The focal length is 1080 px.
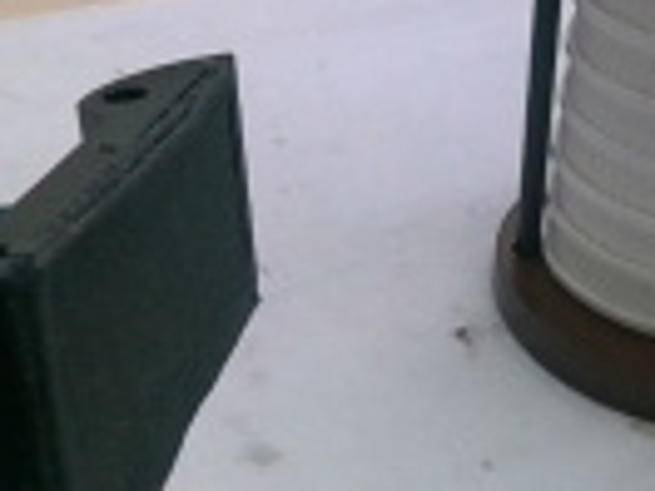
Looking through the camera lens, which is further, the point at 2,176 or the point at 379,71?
the point at 379,71

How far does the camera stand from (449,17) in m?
0.448

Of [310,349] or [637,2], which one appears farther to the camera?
[310,349]

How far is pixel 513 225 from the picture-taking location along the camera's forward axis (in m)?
0.286

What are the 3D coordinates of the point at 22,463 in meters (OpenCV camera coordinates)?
(-0.019, 0.013, 0.076)

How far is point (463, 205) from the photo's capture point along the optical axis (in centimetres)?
32.2

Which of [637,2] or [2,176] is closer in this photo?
[637,2]

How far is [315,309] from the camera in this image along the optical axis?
0.281 meters

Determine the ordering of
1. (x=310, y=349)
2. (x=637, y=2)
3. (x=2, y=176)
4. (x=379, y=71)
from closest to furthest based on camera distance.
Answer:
(x=637, y=2)
(x=310, y=349)
(x=2, y=176)
(x=379, y=71)

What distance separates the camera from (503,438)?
242 millimetres

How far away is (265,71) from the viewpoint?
0.396 m

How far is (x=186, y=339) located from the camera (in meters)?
0.092

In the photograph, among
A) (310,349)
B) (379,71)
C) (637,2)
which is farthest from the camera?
(379,71)

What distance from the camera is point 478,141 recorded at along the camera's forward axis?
1.168ft

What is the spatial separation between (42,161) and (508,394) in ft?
0.538

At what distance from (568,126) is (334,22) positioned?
0.668ft

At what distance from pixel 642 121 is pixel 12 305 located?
0.592ft

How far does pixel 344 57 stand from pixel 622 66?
19.5cm

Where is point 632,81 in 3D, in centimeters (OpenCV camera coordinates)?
(6.6, -3.5, 22.5)

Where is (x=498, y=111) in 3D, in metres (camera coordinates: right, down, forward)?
(0.060, -0.047, 0.375)

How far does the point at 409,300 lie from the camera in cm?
28.4

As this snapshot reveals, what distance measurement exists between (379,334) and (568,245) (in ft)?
0.168

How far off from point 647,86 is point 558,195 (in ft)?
0.153
